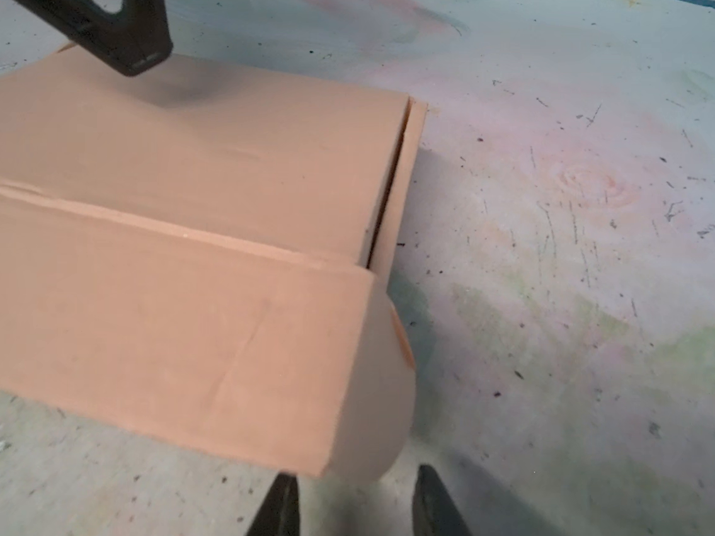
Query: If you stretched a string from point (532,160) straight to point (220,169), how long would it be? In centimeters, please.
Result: around 16.7 centimeters
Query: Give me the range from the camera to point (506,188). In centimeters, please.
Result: around 20.6 centimeters
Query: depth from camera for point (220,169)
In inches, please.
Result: around 4.7 inches
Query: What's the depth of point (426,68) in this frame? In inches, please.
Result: around 10.8 inches
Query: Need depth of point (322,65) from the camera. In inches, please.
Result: around 10.6 inches
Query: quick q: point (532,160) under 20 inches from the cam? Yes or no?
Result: yes
